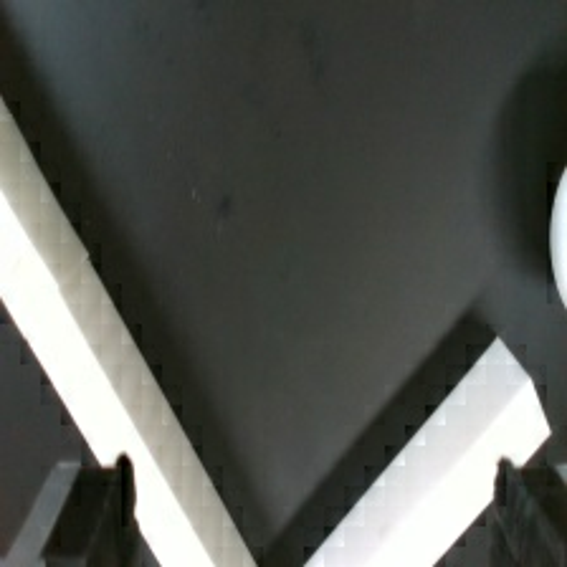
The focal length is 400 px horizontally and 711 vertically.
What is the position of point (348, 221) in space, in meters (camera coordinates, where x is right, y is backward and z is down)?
(0.030, -0.200, -0.016)

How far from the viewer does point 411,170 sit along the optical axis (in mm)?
197

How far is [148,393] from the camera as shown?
20.1 centimetres

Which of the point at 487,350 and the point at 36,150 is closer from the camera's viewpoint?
the point at 36,150

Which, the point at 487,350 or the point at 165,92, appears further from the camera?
the point at 487,350

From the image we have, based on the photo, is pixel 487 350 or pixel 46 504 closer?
pixel 46 504

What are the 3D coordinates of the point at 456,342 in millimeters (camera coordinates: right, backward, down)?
(90, -213, 19)

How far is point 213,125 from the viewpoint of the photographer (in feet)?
0.626

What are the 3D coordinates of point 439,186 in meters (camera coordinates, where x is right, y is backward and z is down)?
(0.075, -0.199, -0.026)

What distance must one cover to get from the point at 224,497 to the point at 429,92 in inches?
6.35

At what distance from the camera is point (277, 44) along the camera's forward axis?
0.608ft

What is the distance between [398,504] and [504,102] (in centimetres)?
12.3

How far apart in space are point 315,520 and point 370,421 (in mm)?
46

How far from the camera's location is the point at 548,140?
0.197 metres

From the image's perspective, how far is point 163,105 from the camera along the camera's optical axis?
0.189m

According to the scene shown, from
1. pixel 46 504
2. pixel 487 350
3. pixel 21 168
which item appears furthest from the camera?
pixel 487 350

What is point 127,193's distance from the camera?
7.69 inches

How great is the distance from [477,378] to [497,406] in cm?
1.8

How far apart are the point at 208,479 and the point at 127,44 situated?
0.432ft

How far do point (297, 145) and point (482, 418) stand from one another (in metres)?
0.116

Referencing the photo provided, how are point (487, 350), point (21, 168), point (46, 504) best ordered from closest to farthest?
point (46, 504) < point (21, 168) < point (487, 350)

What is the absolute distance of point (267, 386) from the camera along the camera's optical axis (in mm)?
214

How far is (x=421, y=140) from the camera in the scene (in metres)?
0.195
